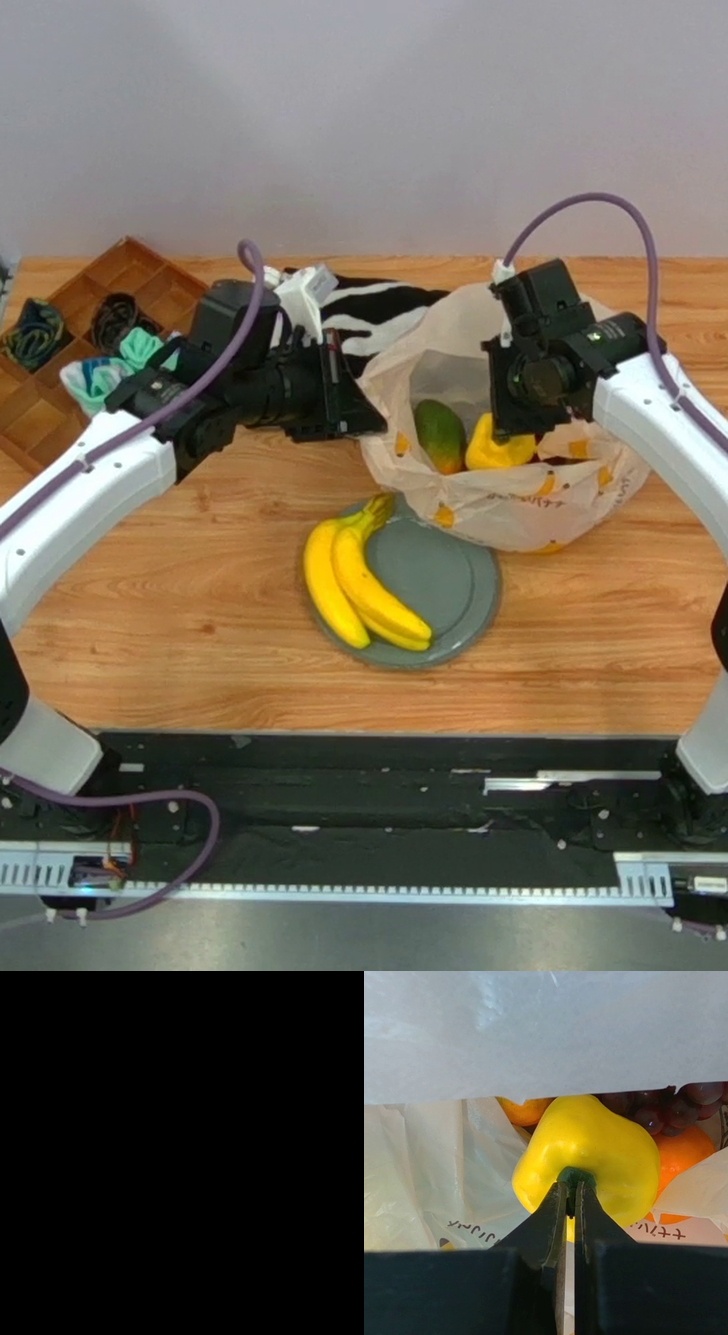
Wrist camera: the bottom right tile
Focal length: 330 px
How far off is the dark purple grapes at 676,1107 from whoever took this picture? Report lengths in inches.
7.6 inches
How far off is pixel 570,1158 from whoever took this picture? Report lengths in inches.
6.1 inches
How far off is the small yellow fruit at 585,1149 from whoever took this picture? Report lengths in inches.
6.0 inches
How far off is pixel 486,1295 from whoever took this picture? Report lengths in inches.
1.3 inches
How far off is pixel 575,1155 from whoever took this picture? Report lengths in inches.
6.0 inches
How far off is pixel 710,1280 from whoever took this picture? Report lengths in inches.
1.2 inches
